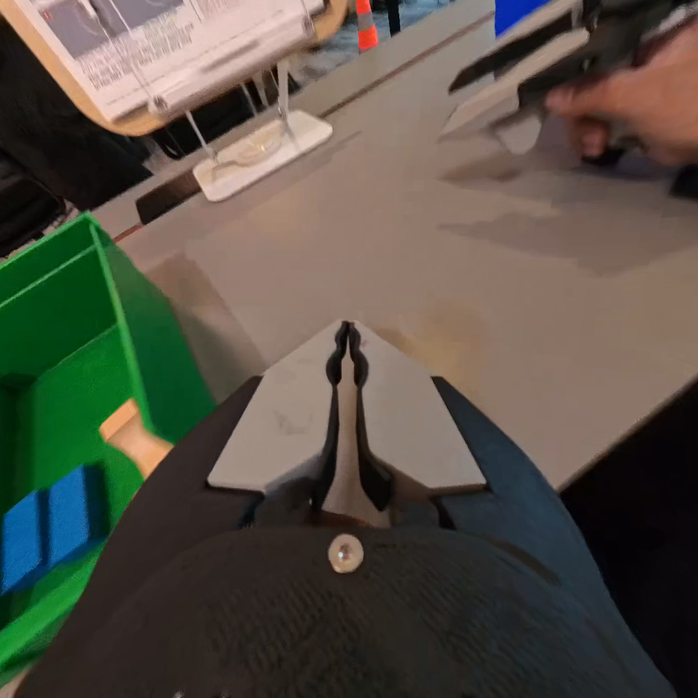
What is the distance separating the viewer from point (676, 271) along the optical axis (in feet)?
0.679

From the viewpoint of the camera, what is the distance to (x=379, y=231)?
1.026 feet

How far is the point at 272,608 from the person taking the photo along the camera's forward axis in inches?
1.72

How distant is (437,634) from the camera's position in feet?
0.135

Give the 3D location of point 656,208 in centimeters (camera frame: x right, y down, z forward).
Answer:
(24.9, -11.4, 23.7)

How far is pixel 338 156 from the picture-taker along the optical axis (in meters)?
0.420

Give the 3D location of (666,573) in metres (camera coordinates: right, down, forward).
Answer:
(0.238, 0.168, 0.219)

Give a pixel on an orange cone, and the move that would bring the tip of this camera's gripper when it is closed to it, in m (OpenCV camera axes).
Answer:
(366,26), offset (0.089, -1.609, 1.322)

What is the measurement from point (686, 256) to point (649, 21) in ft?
0.478

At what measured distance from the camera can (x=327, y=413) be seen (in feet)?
0.269

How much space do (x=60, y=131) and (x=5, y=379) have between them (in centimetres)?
140.9

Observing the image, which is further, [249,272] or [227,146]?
[227,146]

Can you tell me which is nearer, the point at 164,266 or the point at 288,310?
the point at 288,310

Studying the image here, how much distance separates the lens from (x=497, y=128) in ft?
0.767

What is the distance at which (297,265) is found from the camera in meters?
0.318

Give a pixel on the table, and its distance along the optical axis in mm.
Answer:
[415,264], 275 mm

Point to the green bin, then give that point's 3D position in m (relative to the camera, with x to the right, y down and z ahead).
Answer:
[56, 340], at (-0.319, -0.010, 0.320)

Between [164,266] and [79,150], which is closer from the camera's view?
[164,266]

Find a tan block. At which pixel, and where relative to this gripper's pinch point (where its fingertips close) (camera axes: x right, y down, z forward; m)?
(132, 434), offset (-0.167, 0.081, 0.074)

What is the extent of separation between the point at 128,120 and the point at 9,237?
2077 millimetres

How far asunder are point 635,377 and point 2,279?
1.674ft
